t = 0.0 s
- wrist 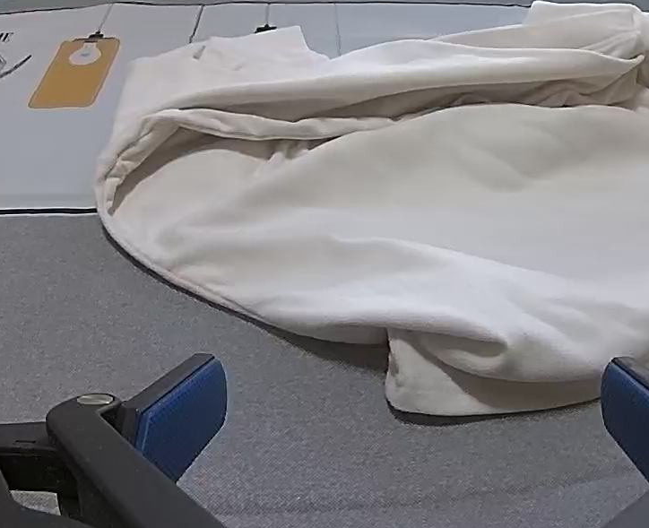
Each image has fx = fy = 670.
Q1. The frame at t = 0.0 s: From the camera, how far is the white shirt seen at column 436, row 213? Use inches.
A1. about 15.9 in

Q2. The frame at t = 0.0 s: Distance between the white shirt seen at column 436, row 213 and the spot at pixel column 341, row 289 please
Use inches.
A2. about 3.7 in

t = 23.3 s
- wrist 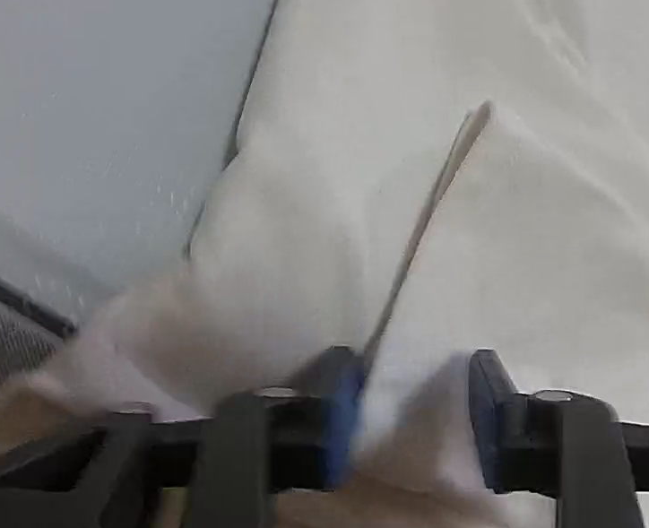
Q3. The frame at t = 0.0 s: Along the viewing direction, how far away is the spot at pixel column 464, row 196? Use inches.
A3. about 16.5 in

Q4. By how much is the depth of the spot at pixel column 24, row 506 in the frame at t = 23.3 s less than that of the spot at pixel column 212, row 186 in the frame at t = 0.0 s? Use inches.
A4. 13.6 in

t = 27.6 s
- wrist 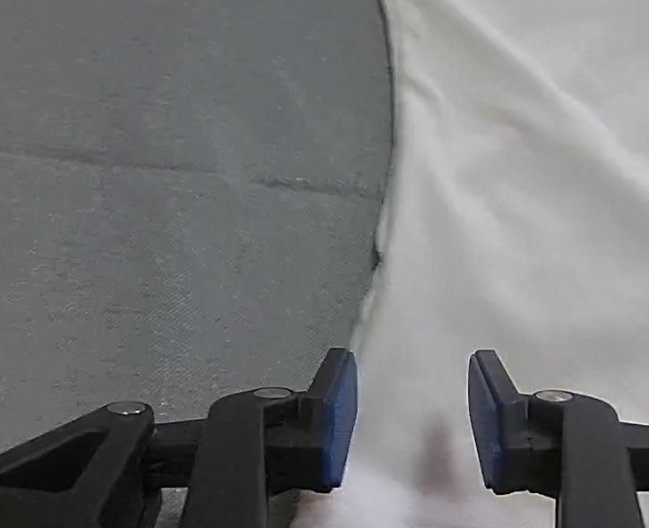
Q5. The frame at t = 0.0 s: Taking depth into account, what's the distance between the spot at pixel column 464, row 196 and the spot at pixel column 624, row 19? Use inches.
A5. about 9.3 in

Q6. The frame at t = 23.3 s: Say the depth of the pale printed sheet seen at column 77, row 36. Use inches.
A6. about 6.6 in

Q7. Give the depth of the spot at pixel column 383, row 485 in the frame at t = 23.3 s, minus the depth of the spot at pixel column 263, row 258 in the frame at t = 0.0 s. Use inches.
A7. -8.3 in

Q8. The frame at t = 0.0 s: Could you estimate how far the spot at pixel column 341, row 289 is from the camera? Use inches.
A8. about 13.5 in

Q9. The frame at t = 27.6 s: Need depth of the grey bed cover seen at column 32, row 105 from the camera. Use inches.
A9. about 10.2 in

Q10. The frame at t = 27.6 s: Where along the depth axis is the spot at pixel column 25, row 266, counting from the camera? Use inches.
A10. about 9.0 in

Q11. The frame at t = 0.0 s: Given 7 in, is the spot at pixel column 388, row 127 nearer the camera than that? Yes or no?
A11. no

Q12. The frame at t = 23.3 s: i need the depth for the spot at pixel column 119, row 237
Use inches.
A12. about 6.5 in

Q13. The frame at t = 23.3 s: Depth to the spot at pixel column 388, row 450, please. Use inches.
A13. about 6.2 in

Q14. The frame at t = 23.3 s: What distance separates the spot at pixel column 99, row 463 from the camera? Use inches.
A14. about 3.3 in

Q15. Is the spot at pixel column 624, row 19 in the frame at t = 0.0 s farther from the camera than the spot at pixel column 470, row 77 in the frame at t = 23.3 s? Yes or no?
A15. yes

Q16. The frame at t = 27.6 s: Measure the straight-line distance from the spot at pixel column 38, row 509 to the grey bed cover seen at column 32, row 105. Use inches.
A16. about 9.0 in

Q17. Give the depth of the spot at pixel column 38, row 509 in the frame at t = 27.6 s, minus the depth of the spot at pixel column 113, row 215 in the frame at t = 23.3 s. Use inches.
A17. -3.8 in

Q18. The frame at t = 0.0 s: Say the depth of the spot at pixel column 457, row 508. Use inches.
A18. about 10.9 in

